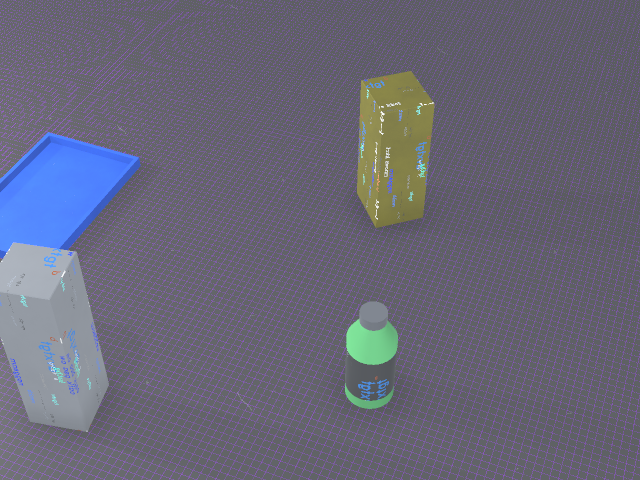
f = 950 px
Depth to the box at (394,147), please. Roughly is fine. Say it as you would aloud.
one hundred twenty centimetres
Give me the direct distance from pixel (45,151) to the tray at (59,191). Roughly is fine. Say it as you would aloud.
ten centimetres
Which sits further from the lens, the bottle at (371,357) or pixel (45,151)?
pixel (45,151)
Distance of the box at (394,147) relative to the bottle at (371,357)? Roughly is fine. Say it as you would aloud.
thirty-one centimetres
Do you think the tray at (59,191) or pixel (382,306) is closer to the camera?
pixel (382,306)
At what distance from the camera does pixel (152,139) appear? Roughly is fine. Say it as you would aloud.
one hundred forty-three centimetres
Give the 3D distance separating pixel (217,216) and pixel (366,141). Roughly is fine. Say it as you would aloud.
twenty-three centimetres
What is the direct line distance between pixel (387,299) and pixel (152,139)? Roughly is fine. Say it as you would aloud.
forty-seven centimetres
